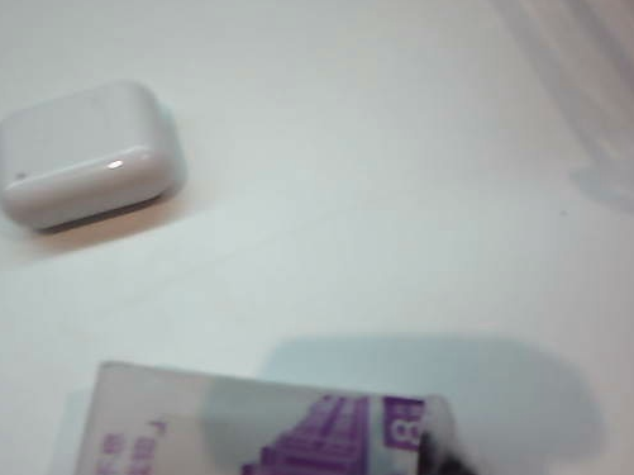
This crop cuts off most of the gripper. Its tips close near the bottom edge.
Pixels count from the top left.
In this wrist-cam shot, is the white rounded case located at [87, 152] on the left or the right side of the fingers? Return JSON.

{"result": "left"}

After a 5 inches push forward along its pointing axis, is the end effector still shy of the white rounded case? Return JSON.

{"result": false}

